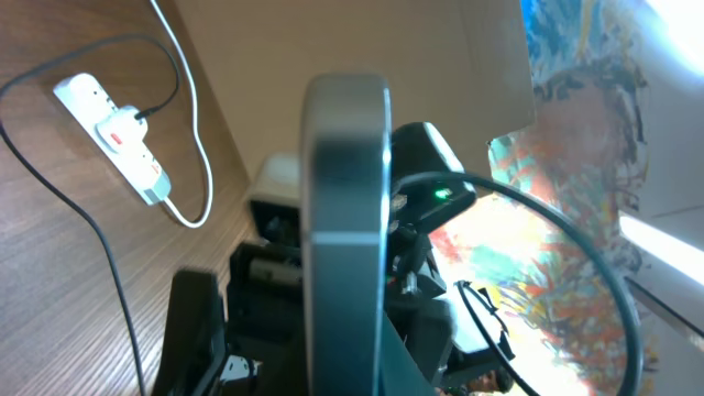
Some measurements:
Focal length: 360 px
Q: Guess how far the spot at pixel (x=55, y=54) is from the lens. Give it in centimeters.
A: 46.9 cm
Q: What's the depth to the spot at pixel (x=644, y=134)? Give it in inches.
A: 91.3 in
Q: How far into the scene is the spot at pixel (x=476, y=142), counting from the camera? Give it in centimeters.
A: 95.4 cm
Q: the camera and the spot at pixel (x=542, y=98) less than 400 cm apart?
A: yep
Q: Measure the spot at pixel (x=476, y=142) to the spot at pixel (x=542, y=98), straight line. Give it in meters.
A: 1.669 m
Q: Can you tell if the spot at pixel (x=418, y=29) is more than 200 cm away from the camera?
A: nope
